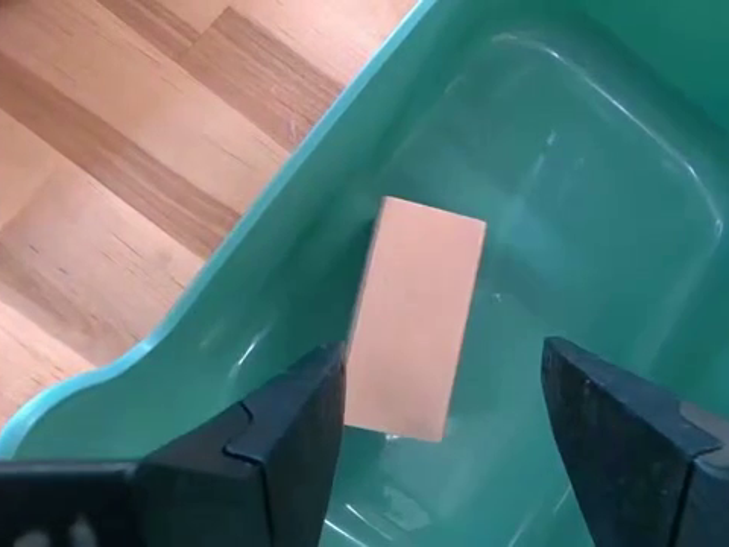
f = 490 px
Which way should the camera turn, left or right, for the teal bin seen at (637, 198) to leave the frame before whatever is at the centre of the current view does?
left

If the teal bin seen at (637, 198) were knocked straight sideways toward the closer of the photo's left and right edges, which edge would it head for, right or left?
right

